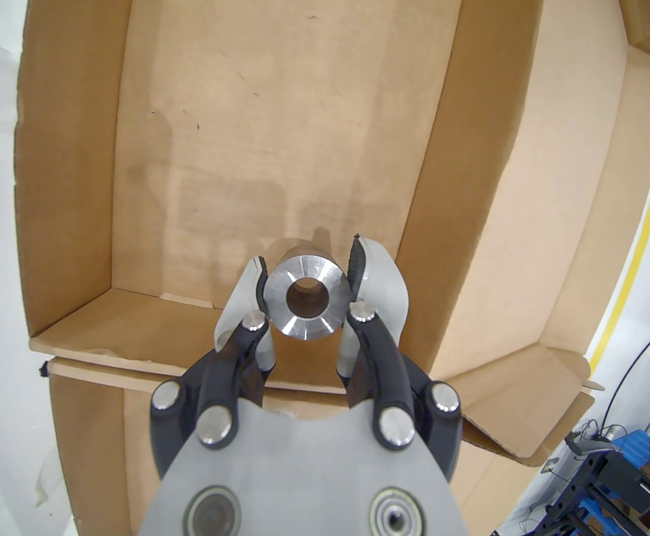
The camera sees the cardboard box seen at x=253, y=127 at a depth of 153 millimetres.
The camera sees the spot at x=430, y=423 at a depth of 64 millimetres.
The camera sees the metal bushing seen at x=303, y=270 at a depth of 106 millimetres.
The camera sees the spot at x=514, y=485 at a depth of 270 millimetres.
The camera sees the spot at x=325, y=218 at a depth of 171 millimetres.
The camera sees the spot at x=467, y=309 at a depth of 130 millimetres.
